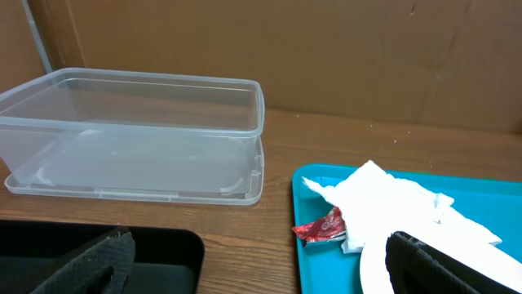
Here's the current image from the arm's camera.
Operator: is the gripper right of the white napkin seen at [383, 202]
(Y/N)
Robot: N.
Operator: Looking at this photo, what's the depth of the teal tray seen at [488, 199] (inches)? Just the number.
Robot: 15
Operator: Test item: indicate whether the teal tray is located left or right of the gripper.
Robot: right
